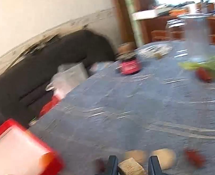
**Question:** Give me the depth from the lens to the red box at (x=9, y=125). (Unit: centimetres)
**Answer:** Roughly 39.7cm from the viewpoint.

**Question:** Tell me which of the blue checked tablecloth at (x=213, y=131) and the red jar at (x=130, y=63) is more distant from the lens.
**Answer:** The red jar sits farther back.

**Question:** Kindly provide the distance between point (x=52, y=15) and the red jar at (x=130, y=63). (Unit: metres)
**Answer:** It comes to 1.203m.

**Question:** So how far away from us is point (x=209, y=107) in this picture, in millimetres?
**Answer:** About 254mm.

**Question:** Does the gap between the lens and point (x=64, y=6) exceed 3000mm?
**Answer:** no

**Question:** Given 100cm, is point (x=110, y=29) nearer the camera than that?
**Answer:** no

